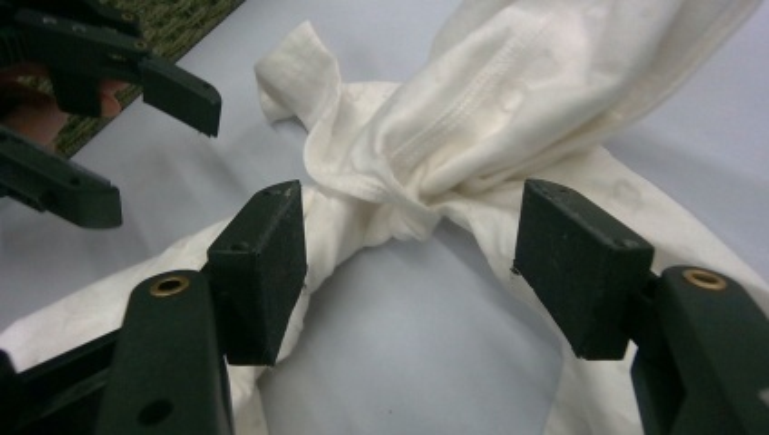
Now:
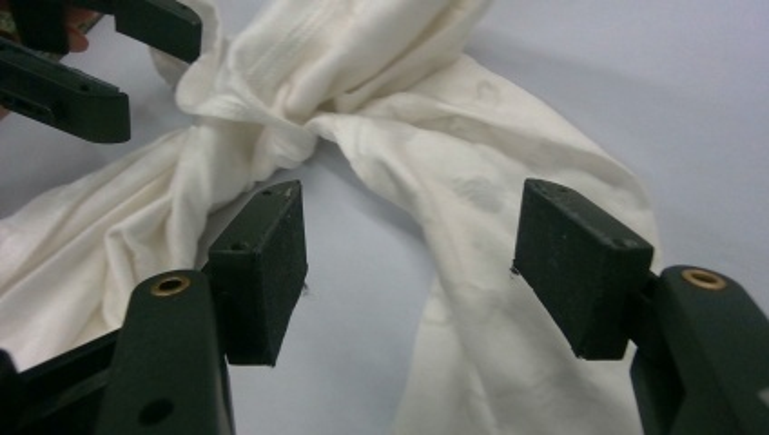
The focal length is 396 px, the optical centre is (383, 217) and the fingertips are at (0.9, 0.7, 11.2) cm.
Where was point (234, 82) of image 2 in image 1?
[380, 166]
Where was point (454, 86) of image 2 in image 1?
[588, 179]
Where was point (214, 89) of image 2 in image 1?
[355, 169]
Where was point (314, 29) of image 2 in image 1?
[463, 118]
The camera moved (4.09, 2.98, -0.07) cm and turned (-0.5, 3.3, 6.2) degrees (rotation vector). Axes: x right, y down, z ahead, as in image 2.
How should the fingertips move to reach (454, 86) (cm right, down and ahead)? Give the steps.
In image 1: (588, 179)
Lens distortion: small
Corrected for the turn = (588, 179) rotated by (0.5, -3.3, -6.2) degrees = (555, 156)
Parallax in x = 555 - 454 = 101 px
Pixels from centre = 555 - 383 = 172 px
Depth = (focal length × move right - pixels from centre × move ahead) / parallax = (396 × 4.09 - 172 × (-0.07)) / 101 = (1619.64 - (-12.04)) / 101 = 1631.68 / 101 = 16.2 cm
Right of the camera = (x - centre x) × depth / focal length = (454 - 383) × 16.2 / 396 = 2.9 cm
Down from the camera = (y - centre y) × depth / focal length = (86 - 217) × 16.2 / 396 = -5.4 cm
From the fingertips = (right, down, depth) - fingertips = (2.9, -5.4, 16.2) - (0.9, 0.7, 11.2) = (2.0, -6.1, 5.0) cm
If I closed now, would that point be between the fingertips? no
